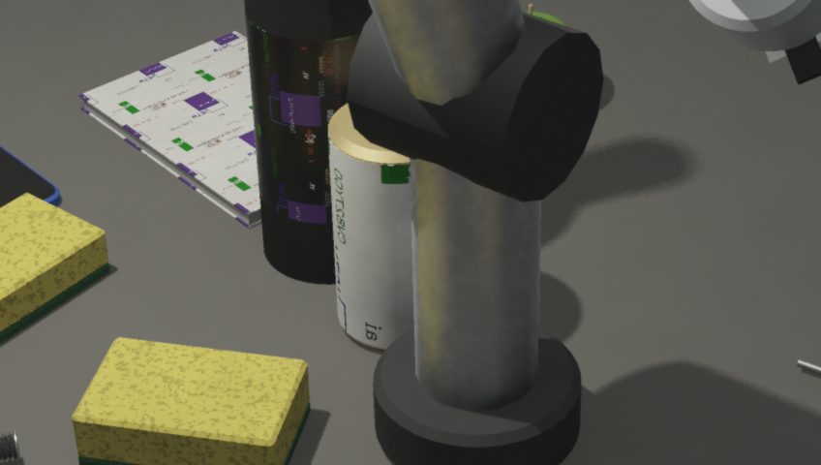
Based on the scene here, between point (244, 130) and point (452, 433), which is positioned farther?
point (244, 130)

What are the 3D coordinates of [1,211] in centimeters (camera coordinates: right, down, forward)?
(-22.3, -1.1, 109.7)

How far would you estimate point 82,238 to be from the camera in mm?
1074

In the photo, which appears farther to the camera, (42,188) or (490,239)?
(42,188)

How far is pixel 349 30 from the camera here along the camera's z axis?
3.278ft

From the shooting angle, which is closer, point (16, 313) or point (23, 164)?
point (16, 313)

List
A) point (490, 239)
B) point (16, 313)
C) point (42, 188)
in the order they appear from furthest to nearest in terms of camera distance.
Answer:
1. point (42, 188)
2. point (16, 313)
3. point (490, 239)

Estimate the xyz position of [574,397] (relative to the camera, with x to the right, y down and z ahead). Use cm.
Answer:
(7.8, 7.8, 95.1)

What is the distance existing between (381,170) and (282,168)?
0.098 meters

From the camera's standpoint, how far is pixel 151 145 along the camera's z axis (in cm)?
118.4

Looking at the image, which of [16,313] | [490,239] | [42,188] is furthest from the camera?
[42,188]

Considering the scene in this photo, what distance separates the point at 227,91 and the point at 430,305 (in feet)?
1.176

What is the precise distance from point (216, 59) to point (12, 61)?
0.135 m

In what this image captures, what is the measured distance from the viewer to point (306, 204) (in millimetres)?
1056

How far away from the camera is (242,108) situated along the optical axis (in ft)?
3.992

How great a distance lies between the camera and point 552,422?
36.87 inches

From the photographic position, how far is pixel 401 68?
0.838 meters

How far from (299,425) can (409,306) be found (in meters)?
0.085

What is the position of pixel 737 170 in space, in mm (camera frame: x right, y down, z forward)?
(189, -36, 1166)

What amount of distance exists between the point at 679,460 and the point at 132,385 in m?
0.264

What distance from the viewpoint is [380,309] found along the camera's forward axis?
101.5 centimetres

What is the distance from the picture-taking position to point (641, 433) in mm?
978

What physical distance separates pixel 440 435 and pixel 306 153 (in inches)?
7.28
